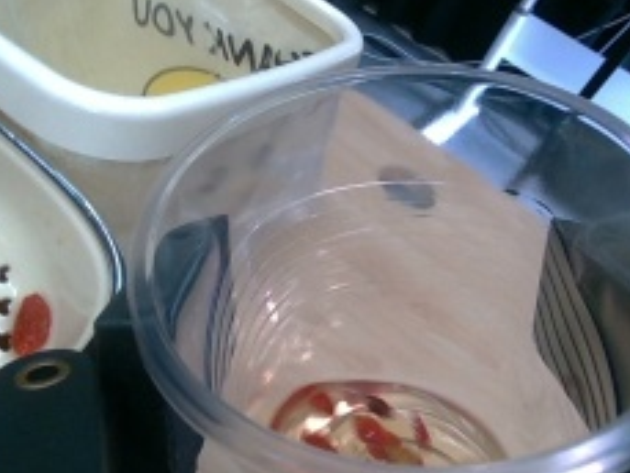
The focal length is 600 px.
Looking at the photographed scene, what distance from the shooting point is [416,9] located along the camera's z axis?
6.942 feet

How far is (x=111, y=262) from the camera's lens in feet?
0.495

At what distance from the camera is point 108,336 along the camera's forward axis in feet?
0.260

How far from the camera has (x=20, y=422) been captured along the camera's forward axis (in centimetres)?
6.4

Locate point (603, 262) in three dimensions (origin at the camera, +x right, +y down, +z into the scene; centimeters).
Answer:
(5.6, 0.5, 11.4)

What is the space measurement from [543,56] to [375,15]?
0.732 meters

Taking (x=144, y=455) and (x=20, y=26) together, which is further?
(x=20, y=26)

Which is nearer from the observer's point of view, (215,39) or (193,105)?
(193,105)

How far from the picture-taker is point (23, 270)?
168 millimetres

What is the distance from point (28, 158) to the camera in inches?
6.55

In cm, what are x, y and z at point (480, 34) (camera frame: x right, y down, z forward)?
(56.4, -69.0, 202.5)

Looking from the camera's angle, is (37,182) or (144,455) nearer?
(144,455)

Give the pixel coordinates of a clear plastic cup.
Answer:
[427, 320]

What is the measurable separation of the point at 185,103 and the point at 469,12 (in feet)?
6.740

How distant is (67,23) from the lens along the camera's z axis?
31.3 cm

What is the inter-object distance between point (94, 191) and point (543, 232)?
0.408ft

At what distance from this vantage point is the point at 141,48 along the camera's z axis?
32.5 centimetres
